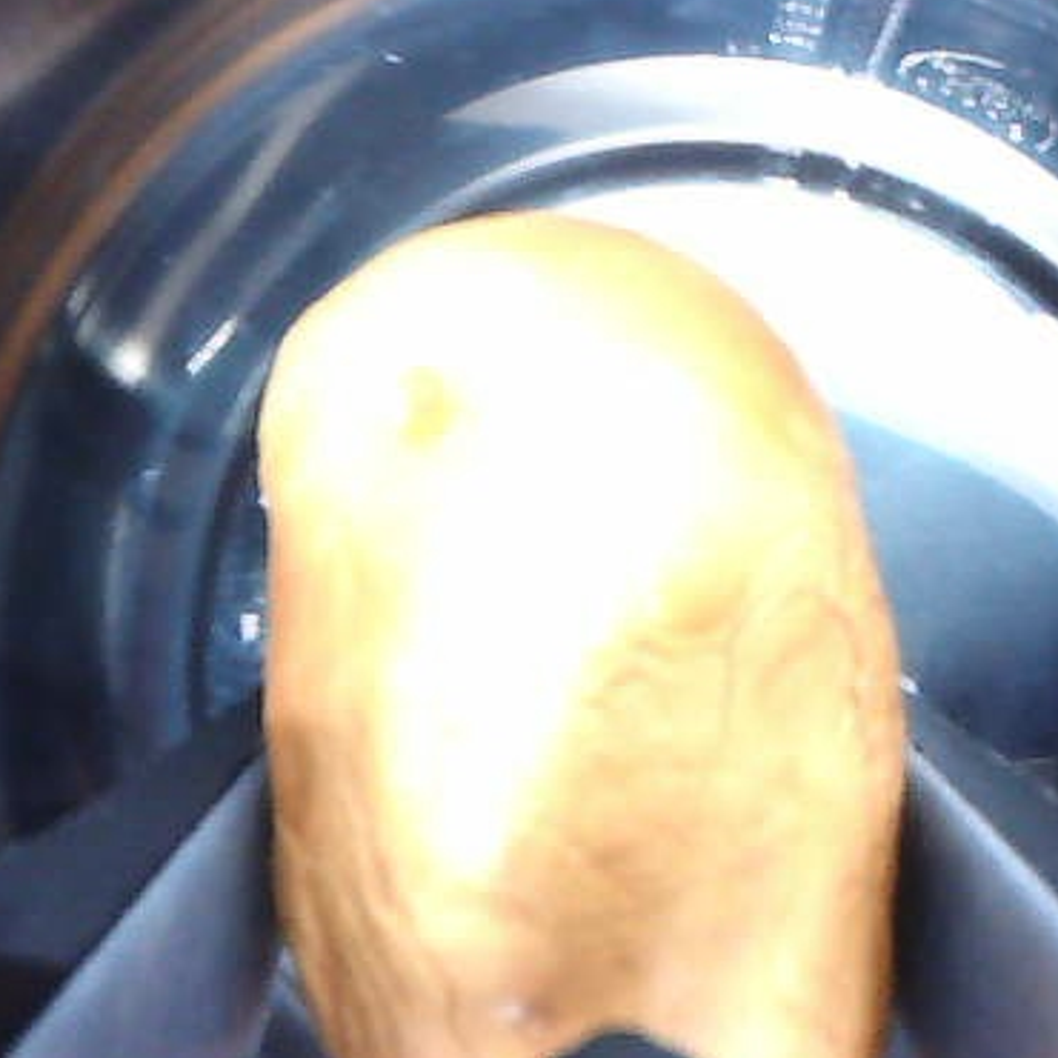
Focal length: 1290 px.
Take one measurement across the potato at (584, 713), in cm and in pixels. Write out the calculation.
Actual size ≈ 5.7 cm
Edges: (578, 220), (588, 1038)
Apparent size = √((588 - 578)² + (1038 - 220)²) = 818 px
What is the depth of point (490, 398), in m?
0.088
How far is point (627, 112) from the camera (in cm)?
17.7
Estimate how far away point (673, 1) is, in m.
0.162
